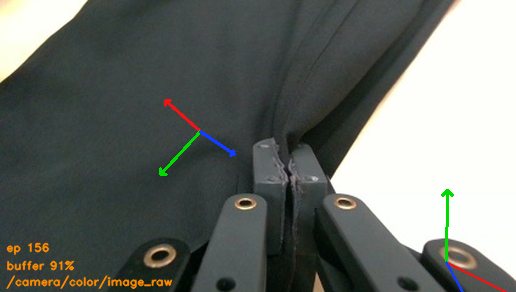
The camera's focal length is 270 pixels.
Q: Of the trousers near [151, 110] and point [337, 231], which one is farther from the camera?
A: trousers near [151, 110]
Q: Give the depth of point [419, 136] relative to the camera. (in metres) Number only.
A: 0.132
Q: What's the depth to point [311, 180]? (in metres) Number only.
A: 0.078
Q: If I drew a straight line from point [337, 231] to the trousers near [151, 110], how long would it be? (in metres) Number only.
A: 0.150
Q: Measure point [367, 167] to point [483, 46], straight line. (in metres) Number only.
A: 0.106
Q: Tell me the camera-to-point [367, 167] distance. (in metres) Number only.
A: 0.125
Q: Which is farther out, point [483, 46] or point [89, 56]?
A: point [89, 56]
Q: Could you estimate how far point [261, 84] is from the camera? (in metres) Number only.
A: 0.161
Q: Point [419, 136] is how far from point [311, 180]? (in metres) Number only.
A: 0.086
